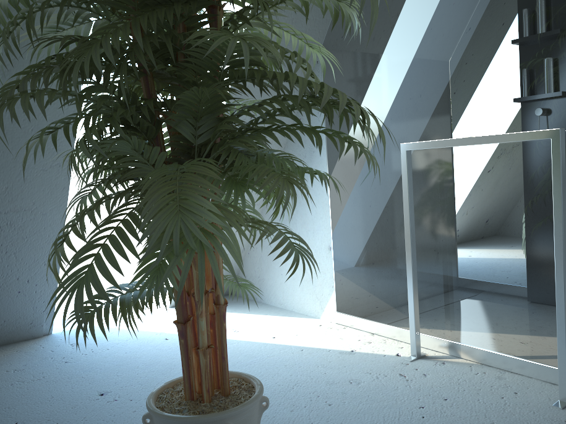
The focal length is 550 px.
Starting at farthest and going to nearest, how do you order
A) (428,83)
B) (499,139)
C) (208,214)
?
(428,83)
(499,139)
(208,214)

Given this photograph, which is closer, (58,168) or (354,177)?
(58,168)

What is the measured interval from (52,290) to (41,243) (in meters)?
0.33

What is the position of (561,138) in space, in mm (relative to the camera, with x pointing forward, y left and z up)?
(1638, -840, 221)

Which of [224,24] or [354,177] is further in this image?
[354,177]

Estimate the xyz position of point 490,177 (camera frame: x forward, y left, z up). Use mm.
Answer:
(1981, -754, 125)

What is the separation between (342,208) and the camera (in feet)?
8.65

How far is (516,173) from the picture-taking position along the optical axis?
1.90 meters

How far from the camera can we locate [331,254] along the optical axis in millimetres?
2737

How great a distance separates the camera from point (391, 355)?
7.37 feet

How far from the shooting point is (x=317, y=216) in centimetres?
279

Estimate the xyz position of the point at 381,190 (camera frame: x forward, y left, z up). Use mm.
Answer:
(2416, -438, 97)

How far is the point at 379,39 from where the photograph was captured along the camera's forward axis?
2339 mm

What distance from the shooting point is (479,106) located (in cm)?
199

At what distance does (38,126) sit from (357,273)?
1515 millimetres

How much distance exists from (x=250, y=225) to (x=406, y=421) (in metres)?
0.86

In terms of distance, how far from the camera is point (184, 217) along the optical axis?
0.85m

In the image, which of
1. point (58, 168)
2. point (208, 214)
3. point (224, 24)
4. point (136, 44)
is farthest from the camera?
point (58, 168)

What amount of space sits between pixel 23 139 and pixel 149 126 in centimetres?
117

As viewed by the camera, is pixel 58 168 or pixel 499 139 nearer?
pixel 499 139

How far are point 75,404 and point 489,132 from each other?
1.78 meters

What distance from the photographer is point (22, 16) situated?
115 centimetres

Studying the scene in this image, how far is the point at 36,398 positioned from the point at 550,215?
1.95m
